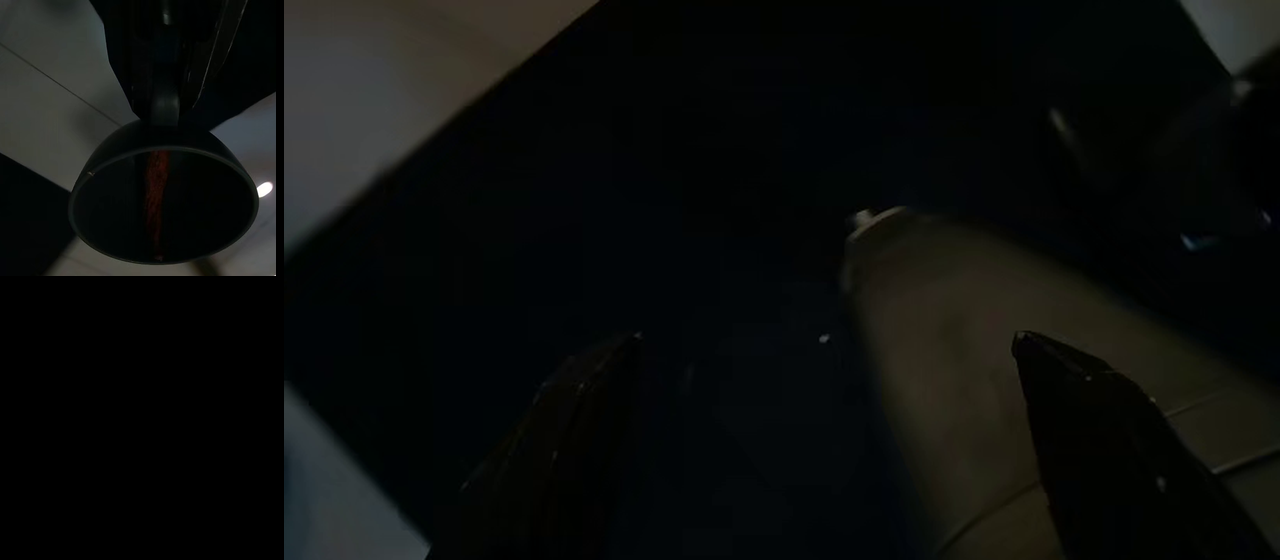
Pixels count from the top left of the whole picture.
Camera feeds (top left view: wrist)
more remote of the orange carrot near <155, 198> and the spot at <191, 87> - the orange carrot near <155, 198>
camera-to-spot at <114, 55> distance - 6.9 centimeters
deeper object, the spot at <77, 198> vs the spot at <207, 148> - the spot at <77, 198>
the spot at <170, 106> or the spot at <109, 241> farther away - the spot at <109, 241>
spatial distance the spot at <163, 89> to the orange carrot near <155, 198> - 8.4 centimeters
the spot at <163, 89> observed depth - 7.6 centimeters
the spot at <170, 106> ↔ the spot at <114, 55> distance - 2.5 centimeters
